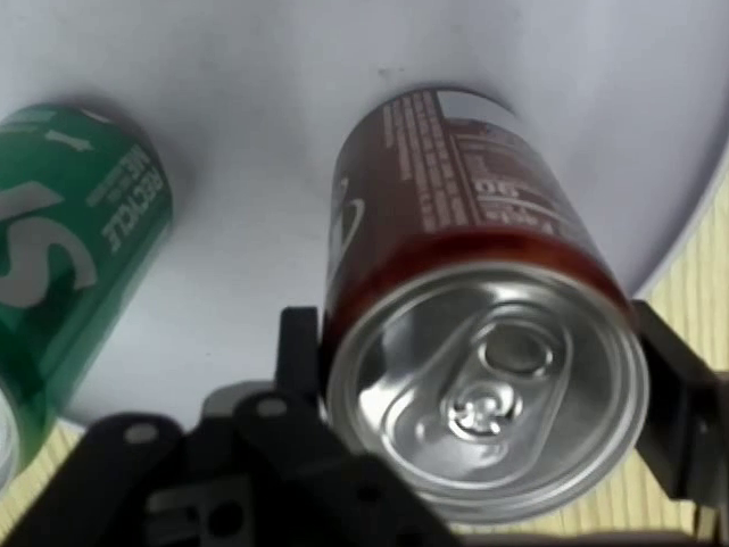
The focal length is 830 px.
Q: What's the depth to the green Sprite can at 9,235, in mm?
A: 167 millimetres
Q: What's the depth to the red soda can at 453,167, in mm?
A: 164 millimetres
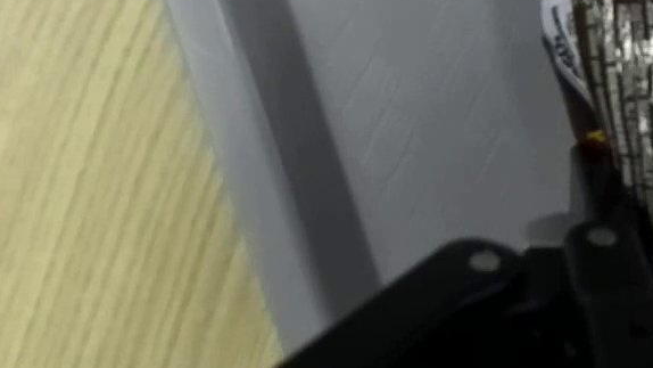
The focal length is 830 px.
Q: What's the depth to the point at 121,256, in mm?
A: 197 millimetres
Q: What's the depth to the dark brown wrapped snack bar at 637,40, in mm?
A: 130 millimetres
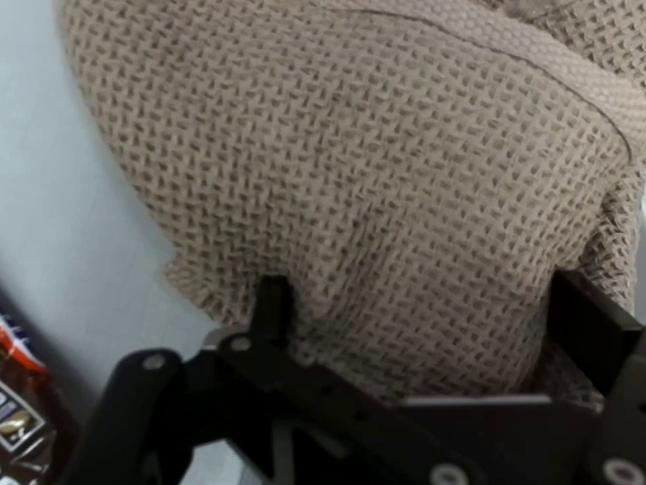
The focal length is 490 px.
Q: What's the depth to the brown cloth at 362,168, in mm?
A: 141 millimetres
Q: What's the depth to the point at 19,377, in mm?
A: 143 millimetres
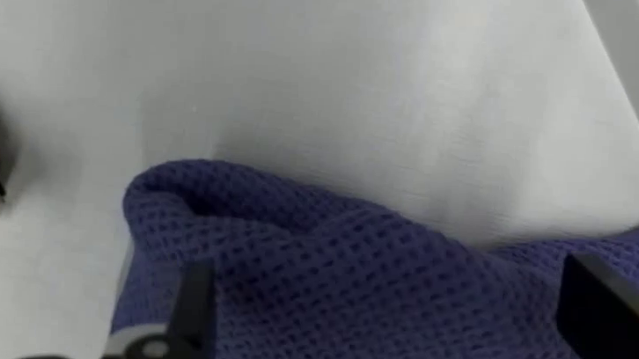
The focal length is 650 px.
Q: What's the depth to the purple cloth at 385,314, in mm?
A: 173 millimetres
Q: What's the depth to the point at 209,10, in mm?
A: 215 millimetres
